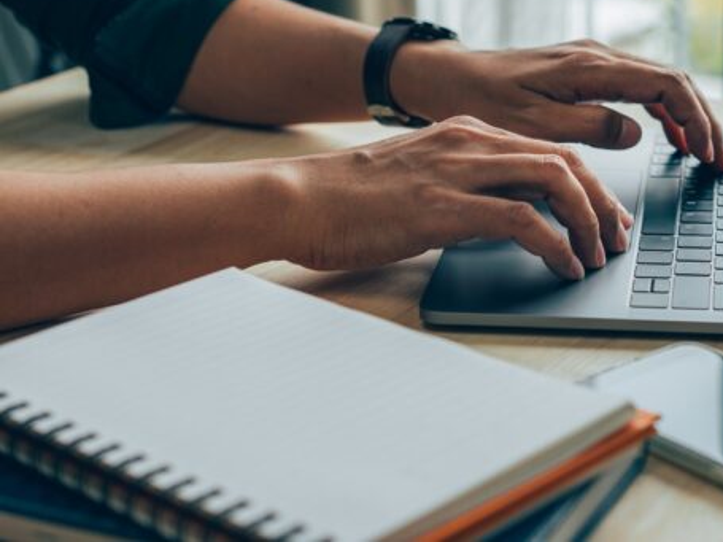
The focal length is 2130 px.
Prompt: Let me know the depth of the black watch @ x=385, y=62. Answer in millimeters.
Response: 1116 mm

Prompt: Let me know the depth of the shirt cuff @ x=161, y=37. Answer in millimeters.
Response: 1148 mm

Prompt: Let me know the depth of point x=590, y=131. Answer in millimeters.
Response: 1048 mm

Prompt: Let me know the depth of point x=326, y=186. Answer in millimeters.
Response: 924 mm

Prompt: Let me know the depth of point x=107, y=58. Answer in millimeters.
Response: 1134 mm

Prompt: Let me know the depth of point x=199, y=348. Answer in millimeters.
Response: 783 mm

